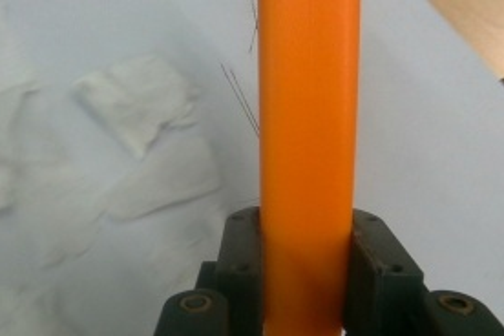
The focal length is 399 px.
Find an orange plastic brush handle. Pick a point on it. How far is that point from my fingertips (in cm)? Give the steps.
Where the fingertips would meet: at (297, 241), depth ≈ 11.2 cm
Orange plastic brush handle: at (305, 183), depth ≈ 8.8 cm
Forward = object depth − fingertip depth = 8.8 − 11.2 = -2.4 cm
Right of the fingertips ≈ 0.0 cm
Down from the fingertips ≈ -1.4 cm
Total distance = √(forward² + right² + down²) = √((-2.4)² + 0.0² + (-1.4)²) = 2.8 cm
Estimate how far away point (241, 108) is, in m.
0.21
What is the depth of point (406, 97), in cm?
22.6
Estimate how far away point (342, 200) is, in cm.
9.0
